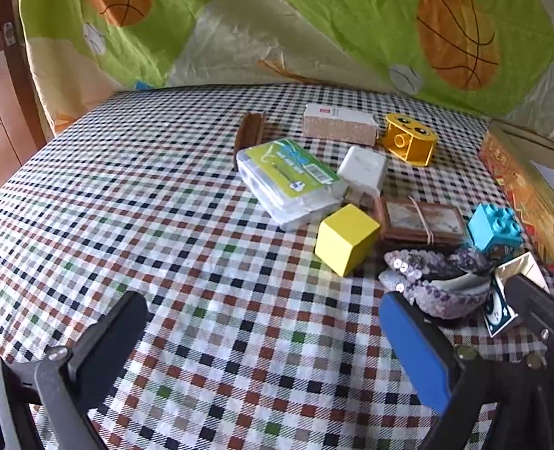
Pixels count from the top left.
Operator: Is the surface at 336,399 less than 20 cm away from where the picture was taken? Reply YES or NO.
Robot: YES
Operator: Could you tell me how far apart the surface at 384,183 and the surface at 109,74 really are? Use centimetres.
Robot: 47.5 cm
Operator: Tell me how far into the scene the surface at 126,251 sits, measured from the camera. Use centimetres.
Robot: 17.6 cm
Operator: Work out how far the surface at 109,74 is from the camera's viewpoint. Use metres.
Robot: 0.377 m
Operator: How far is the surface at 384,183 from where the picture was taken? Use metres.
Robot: 0.234 m
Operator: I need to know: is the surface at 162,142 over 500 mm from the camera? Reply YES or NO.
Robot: NO
